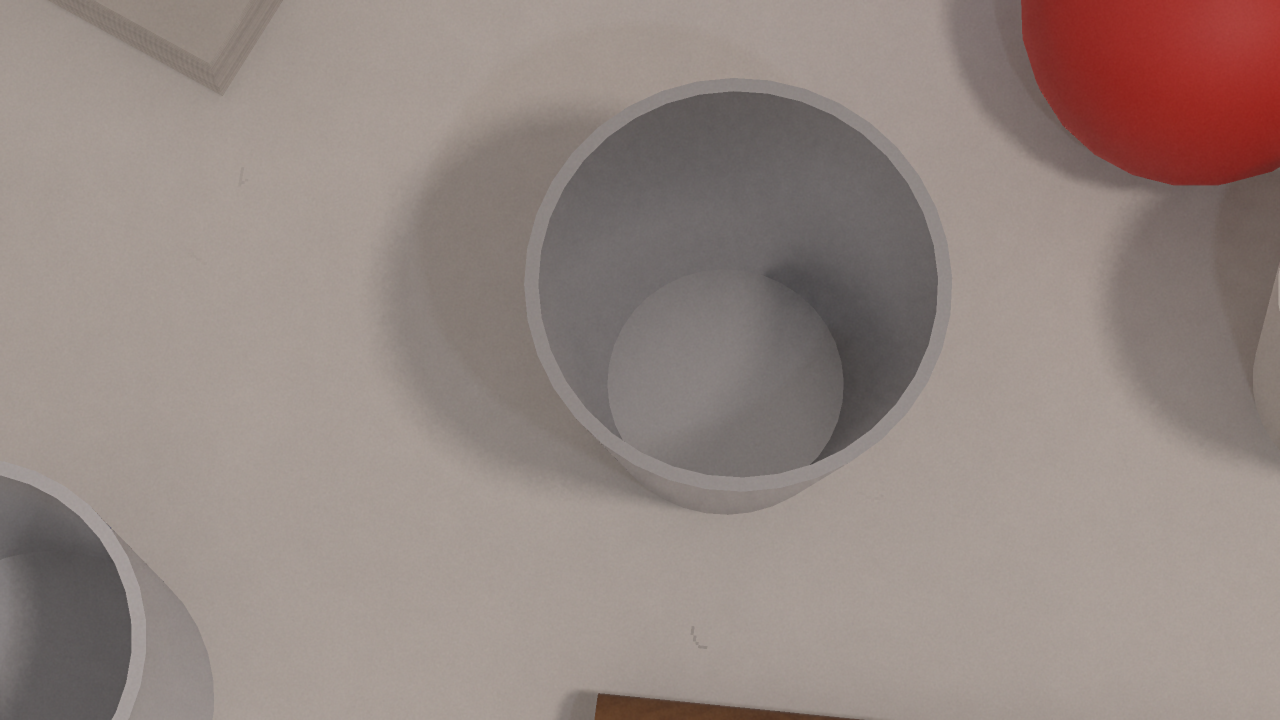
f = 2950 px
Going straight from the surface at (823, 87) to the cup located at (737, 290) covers 0.058 m.
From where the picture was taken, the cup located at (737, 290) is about 0.720 m away.
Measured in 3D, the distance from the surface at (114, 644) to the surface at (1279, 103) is 0.299 m.
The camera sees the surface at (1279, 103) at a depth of 0.669 m.
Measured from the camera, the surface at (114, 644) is 0.700 m away.
